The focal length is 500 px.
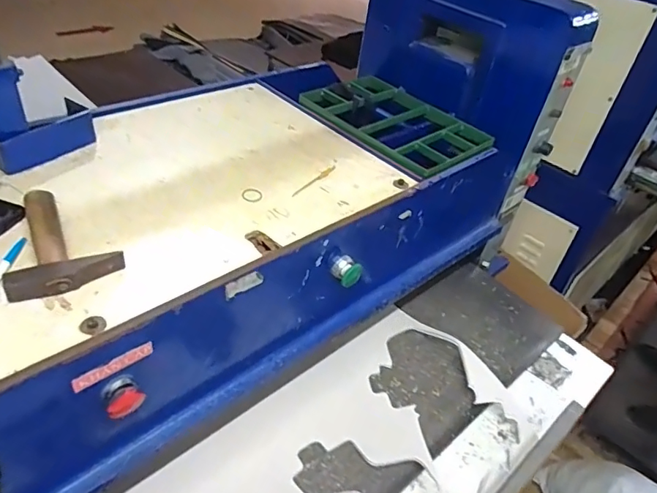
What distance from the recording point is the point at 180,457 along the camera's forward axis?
680 millimetres

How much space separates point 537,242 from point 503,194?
749 mm

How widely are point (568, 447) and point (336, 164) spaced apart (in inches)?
63.71

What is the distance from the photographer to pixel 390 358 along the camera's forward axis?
0.868 m

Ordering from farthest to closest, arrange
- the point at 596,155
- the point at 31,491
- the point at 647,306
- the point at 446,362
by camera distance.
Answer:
the point at 647,306 > the point at 596,155 > the point at 446,362 > the point at 31,491

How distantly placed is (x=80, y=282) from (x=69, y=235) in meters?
0.092

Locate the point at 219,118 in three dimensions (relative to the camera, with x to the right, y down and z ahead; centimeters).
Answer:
(-18.5, -21.8, 85.6)

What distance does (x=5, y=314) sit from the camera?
492 mm

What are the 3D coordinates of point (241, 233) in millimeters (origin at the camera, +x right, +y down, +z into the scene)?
(-108, -16, 626)

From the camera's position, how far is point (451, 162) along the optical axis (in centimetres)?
79.9

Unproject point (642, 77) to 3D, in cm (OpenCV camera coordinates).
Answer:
(81.8, -44.0, 131.0)

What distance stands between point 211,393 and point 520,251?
4.346 feet

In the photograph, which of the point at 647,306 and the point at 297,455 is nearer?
the point at 297,455

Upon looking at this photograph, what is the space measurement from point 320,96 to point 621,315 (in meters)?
2.077

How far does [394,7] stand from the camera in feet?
3.506

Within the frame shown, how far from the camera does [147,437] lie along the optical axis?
1.935 ft

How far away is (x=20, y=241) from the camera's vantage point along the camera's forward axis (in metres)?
0.565

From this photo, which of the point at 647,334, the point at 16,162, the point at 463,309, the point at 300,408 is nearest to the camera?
the point at 16,162

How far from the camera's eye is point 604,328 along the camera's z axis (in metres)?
2.322

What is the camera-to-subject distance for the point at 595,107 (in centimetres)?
142.0

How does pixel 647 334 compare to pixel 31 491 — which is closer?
pixel 31 491

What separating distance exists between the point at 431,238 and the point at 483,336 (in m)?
0.231

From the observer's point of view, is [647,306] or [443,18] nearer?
[443,18]
